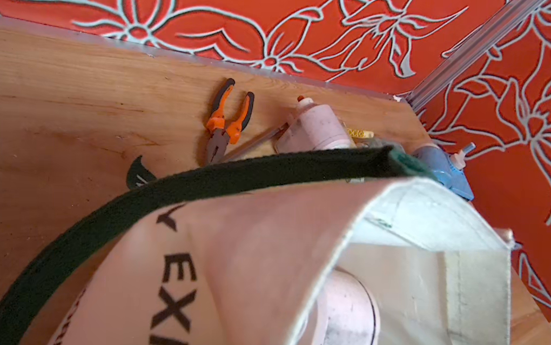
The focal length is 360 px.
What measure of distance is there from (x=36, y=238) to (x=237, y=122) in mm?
258

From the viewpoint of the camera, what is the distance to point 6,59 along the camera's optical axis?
0.341 meters

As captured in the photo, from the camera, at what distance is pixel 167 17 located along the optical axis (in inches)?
18.35

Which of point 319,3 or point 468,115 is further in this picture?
point 468,115

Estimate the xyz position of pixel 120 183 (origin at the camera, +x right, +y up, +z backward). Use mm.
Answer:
(-152, -9, -344)

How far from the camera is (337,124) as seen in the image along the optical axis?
44.9 cm

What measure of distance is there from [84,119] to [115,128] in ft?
0.101

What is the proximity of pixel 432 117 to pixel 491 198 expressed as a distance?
21.1cm

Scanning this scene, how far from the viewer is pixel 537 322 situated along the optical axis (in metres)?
0.637

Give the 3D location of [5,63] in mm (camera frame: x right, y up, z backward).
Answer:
(-269, 101, -337)

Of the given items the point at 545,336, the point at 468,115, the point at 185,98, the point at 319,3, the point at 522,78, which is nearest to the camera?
the point at 185,98

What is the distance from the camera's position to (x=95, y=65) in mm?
399

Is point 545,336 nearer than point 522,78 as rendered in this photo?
Yes

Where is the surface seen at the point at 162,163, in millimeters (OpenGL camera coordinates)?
(-123, 10, -383)

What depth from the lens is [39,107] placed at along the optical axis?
335 millimetres

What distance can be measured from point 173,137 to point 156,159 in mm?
40

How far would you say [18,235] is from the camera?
0.888 feet

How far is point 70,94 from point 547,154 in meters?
0.813

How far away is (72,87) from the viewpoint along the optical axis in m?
0.367

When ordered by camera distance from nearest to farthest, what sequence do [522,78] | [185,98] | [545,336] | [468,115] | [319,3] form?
[185,98], [319,3], [545,336], [522,78], [468,115]

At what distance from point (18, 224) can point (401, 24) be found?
653mm

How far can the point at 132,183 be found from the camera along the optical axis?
1.139 ft

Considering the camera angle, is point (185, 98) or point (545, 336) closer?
point (185, 98)
